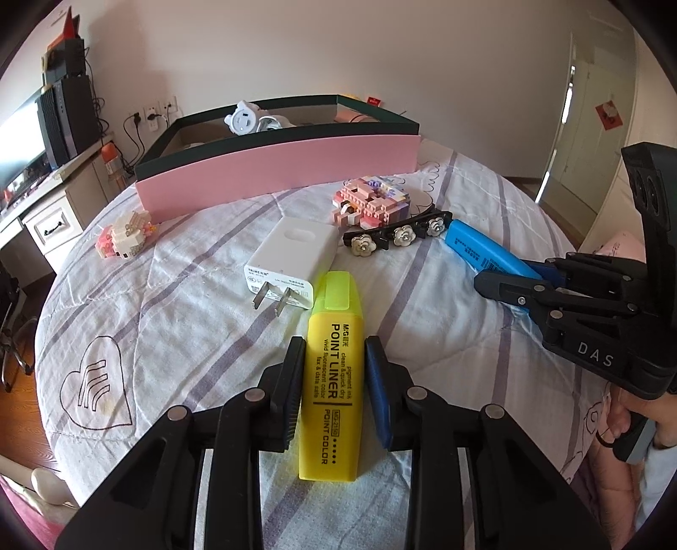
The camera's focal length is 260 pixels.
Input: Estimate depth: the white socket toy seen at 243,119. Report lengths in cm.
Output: Maybe 28.6 centimetres.
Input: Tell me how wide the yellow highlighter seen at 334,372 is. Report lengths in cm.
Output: Probably around 2.4 centimetres.
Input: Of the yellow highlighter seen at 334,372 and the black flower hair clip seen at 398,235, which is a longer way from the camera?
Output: The black flower hair clip is the farther one.
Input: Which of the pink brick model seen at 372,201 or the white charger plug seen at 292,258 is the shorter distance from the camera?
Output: The white charger plug is closer to the camera.
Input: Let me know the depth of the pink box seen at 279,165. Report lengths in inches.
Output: 8.3 inches, roughly.
